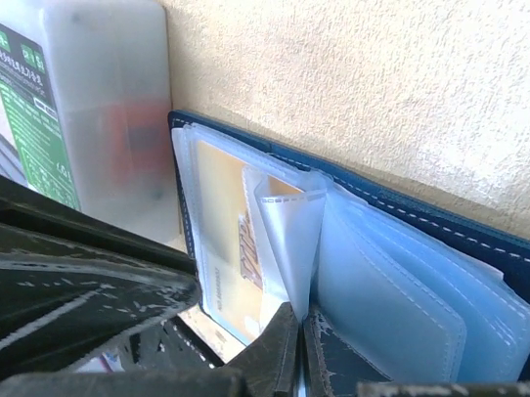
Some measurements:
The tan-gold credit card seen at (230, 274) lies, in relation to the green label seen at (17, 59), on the right side of it in the image.
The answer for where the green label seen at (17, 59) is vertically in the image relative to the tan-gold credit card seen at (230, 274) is up.
